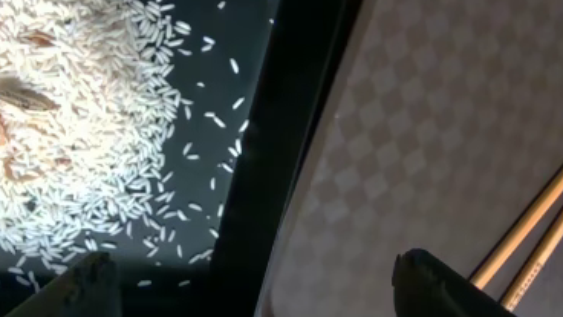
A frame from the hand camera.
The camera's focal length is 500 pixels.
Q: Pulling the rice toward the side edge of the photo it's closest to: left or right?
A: left
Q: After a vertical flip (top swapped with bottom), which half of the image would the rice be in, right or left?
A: left
